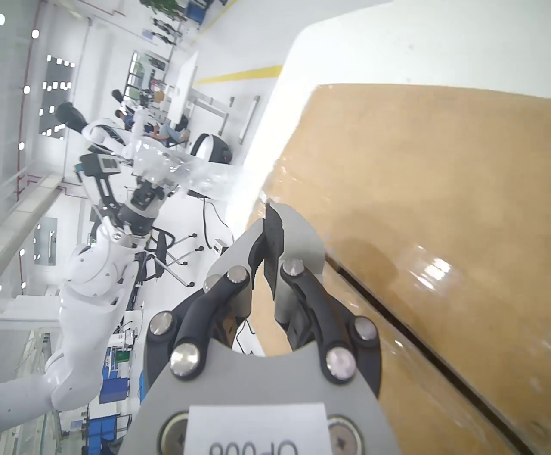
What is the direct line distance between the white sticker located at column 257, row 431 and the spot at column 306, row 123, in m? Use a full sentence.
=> Going straight from the white sticker located at column 257, row 431 to the spot at column 306, row 123 covers 0.20 meters.
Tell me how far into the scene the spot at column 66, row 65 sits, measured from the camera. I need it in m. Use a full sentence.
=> The spot at column 66, row 65 sits 4.76 meters from the camera.
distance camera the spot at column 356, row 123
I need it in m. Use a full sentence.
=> Relative to the camera, the spot at column 356, row 123 sits at a depth of 0.14 meters.
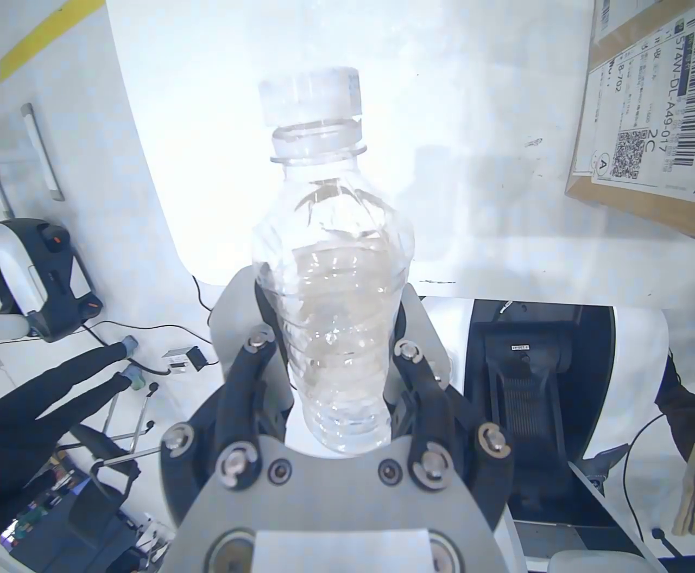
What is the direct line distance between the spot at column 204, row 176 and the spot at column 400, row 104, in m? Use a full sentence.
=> Going straight from the spot at column 204, row 176 to the spot at column 400, row 104 covers 0.24 meters.
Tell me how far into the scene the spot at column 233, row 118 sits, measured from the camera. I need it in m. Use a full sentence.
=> The spot at column 233, row 118 sits 0.27 meters from the camera.
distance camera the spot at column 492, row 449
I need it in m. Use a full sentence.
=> Relative to the camera, the spot at column 492, row 449 sits at a depth of 0.07 meters.
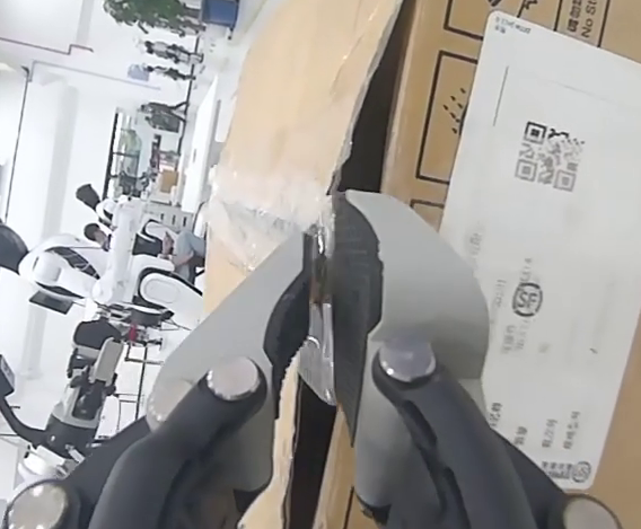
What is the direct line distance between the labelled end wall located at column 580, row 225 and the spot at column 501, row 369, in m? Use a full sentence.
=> Going straight from the labelled end wall located at column 580, row 225 to the spot at column 501, row 369 covers 0.05 meters.
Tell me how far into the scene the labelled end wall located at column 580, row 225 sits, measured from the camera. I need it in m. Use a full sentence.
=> The labelled end wall located at column 580, row 225 sits 0.15 meters from the camera.
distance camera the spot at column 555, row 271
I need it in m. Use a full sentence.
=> Relative to the camera, the spot at column 555, row 271 sits at a depth of 0.16 meters.
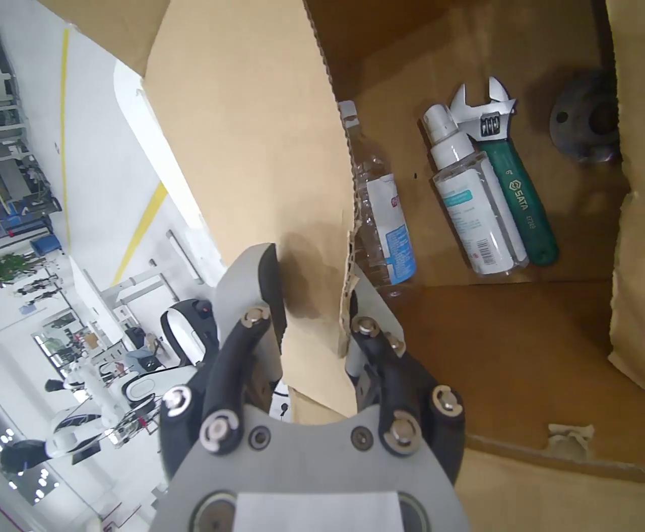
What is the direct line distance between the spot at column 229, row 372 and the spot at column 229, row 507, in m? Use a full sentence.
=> Going straight from the spot at column 229, row 372 to the spot at column 229, row 507 covers 0.03 meters.
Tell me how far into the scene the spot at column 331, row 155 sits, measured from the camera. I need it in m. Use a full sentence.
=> The spot at column 331, row 155 sits 0.08 meters from the camera.
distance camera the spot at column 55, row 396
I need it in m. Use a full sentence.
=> Relative to the camera, the spot at column 55, row 396 sits at a depth of 4.15 meters.
